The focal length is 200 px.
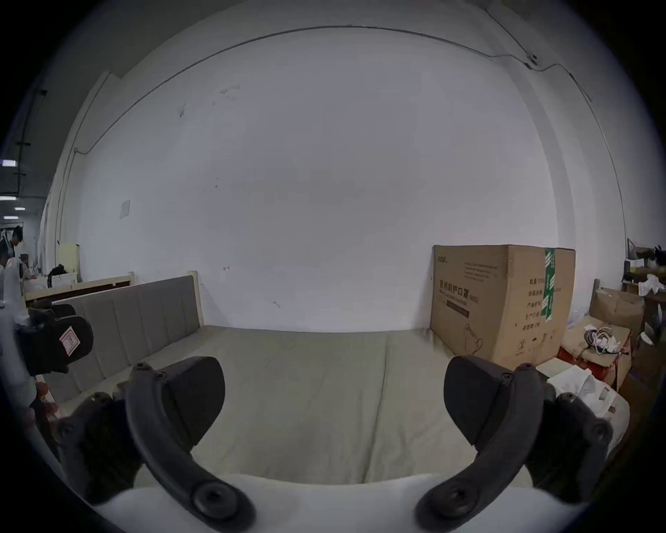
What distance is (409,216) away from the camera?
105.3cm

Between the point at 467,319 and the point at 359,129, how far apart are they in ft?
3.889

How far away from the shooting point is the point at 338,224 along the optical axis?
108.3 centimetres

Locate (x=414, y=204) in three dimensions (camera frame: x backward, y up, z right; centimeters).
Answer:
(-104.3, 36.0, 47.4)

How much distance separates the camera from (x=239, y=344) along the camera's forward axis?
921mm

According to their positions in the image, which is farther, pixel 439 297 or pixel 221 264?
pixel 221 264

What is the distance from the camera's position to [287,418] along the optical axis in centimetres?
45.1

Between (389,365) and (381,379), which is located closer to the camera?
(381,379)

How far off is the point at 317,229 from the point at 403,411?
3.111ft

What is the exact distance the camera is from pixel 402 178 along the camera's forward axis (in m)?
1.032

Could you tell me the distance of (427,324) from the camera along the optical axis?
3.604ft

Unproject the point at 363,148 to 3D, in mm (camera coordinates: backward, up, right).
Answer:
(-1028, 704, 183)

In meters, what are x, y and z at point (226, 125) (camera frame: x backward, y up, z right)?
(-1.058, 1.028, -0.776)

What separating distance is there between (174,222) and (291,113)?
1144 millimetres

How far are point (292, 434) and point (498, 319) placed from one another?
0.718 metres

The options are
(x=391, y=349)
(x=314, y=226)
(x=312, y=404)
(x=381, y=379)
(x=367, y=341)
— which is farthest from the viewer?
(x=314, y=226)

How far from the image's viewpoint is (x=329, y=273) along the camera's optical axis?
1.109 meters

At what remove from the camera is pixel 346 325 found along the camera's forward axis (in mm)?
1126

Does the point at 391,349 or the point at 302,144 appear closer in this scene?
the point at 391,349

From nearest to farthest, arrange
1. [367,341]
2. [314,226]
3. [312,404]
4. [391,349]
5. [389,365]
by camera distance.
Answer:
[312,404], [389,365], [391,349], [367,341], [314,226]

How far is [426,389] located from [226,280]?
122.0 centimetres

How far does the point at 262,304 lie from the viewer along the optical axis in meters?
1.148

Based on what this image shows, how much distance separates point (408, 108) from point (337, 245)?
3.449 feet
